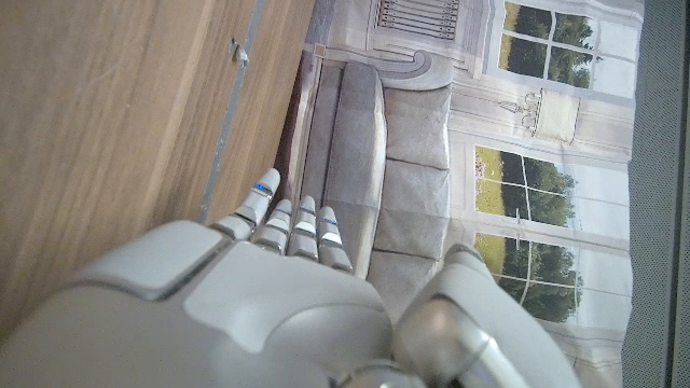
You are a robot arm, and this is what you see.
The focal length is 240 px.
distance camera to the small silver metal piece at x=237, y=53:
23.8cm
